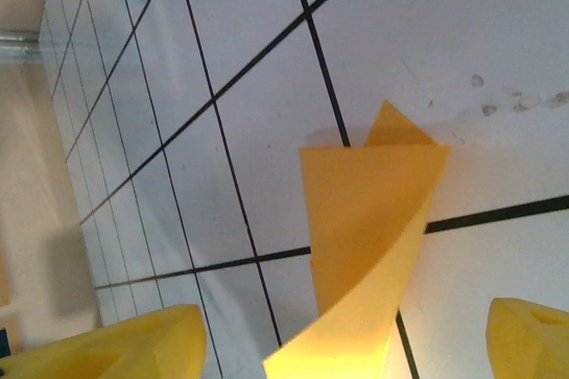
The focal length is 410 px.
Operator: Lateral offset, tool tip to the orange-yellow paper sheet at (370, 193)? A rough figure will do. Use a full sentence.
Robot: Centering the tool tip on the orange-yellow paper sheet at (370, 193) calls for a sideways translation of 12 mm to the right.
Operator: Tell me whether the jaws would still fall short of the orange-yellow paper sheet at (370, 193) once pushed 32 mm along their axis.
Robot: Yes.
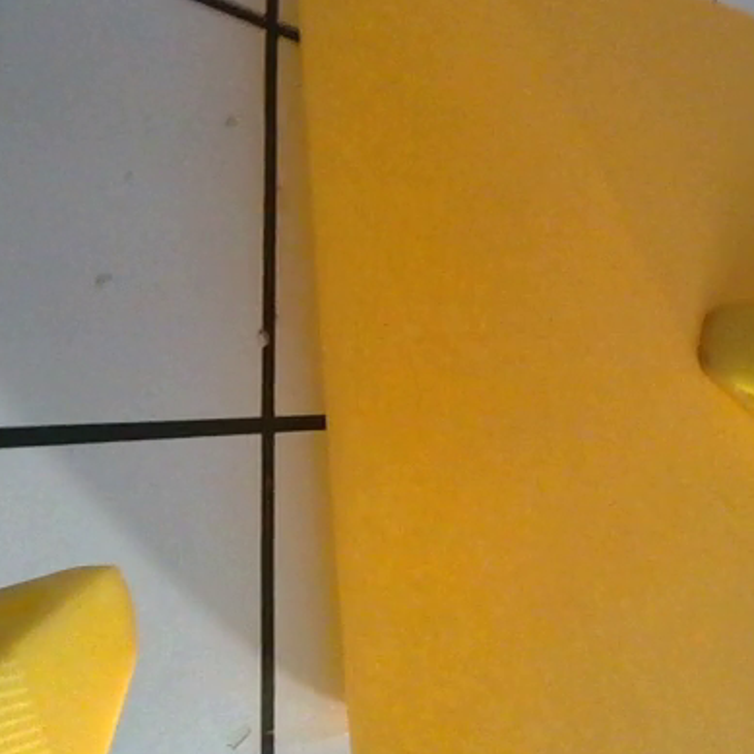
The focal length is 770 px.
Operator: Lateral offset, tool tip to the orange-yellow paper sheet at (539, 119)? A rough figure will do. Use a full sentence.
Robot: Centering the tool tip on the orange-yellow paper sheet at (539, 119) calls for a sideways translation of 21 mm to the right.
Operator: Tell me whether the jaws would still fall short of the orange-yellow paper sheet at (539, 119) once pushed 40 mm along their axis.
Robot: Yes.
